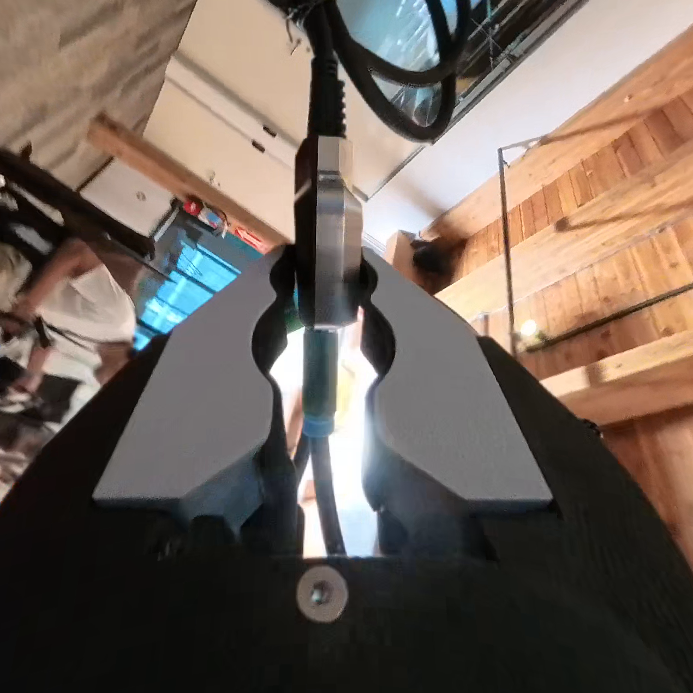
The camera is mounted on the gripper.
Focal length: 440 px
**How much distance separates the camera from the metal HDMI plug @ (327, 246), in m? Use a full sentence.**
The z-distance from the camera to the metal HDMI plug @ (327, 246) is 0.116 m.

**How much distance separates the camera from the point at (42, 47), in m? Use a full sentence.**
The z-distance from the camera to the point at (42, 47) is 1.860 m.

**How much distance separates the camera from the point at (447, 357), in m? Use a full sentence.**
The z-distance from the camera to the point at (447, 357) is 0.092 m.

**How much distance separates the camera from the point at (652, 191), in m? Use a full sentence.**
The z-distance from the camera to the point at (652, 191) is 2.689 m.

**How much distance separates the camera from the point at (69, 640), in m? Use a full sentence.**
The z-distance from the camera to the point at (69, 640) is 0.050 m.

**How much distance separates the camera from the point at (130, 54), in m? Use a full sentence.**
The z-distance from the camera to the point at (130, 54) is 2.841 m.

